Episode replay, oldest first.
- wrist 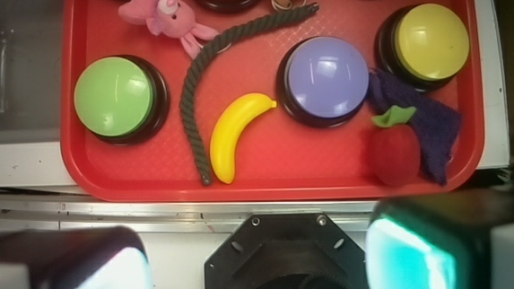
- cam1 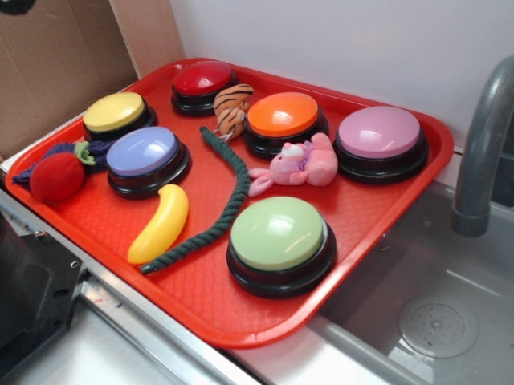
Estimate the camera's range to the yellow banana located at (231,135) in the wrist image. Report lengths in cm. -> It's about 26.8 cm away.
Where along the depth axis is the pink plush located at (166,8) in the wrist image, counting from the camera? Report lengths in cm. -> I'd say 25.9 cm.
